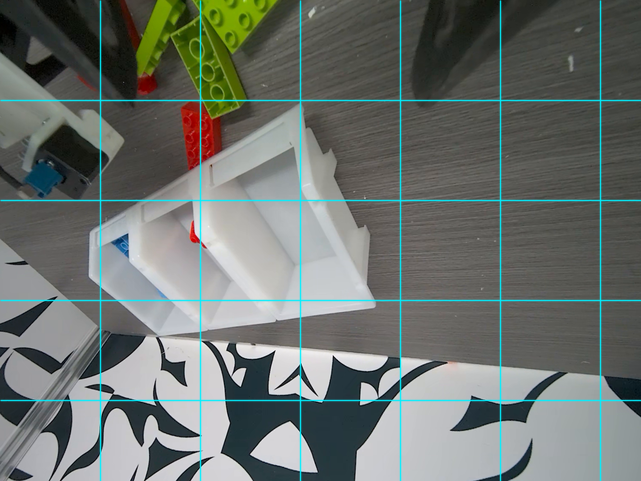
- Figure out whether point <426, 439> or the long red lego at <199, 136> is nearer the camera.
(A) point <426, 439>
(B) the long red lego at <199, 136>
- B
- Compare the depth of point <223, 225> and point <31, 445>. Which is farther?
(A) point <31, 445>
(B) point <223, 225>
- A
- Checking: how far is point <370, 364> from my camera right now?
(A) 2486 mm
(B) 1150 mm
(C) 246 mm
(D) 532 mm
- D
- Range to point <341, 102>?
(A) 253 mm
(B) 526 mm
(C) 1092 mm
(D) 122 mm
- A
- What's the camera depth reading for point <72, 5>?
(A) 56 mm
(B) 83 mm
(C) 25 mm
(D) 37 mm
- A
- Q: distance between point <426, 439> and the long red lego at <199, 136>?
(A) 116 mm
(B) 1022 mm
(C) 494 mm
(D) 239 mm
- C
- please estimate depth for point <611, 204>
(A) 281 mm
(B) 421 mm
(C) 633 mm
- A
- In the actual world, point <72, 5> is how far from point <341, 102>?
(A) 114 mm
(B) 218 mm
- B
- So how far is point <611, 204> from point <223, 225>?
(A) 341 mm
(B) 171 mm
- A
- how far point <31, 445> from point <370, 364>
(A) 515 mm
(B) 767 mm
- B
